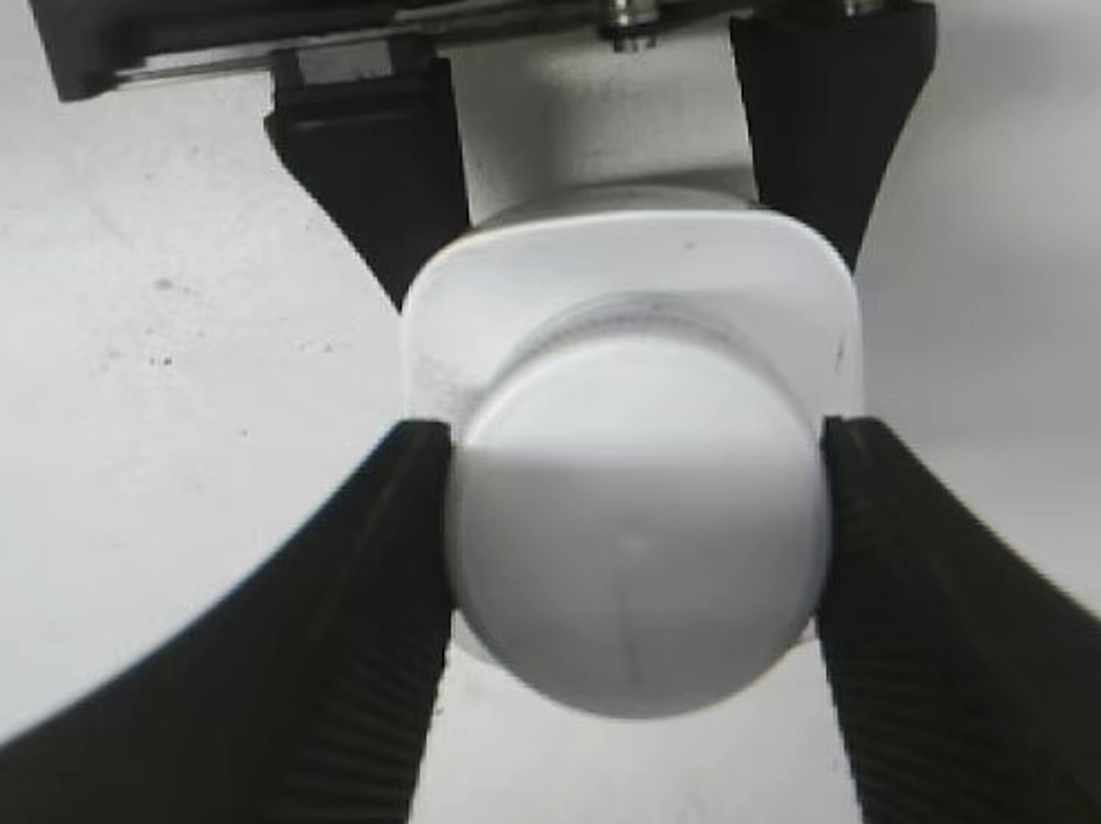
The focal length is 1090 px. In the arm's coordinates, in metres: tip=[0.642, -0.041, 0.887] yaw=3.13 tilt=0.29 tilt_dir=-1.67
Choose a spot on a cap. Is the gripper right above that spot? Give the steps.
Cap: at (635, 550)
Where the gripper would land: (639, 505)
Gap right in the image ≈ -0.001 m
Gap up in the image ≈ 0.004 m
Image right, in the arm's axes = (cos(yaw), sin(yaw)) = (cos(3.13), sin(3.13)) = (-1.000, 0.012)
Image up, in the arm's axes = (-sin(yaw), cos(yaw)) = (-0.012, -1.000)
Move = gap right * image right + gap up * image up = -0.001 * (-1.000, 0.012) + 0.004 * (-0.012, -1.000) = (0.001, -0.004) m
New position = tip + move = (0.642, -0.041) + (0.001, -0.004) = (0.643, -0.045) m
Distance to move = sqrt(0.001^2 + (-0.004)^2) = 0.004 m
Lined up (within 0.02 m)? 0.004 < 0.02, so yes
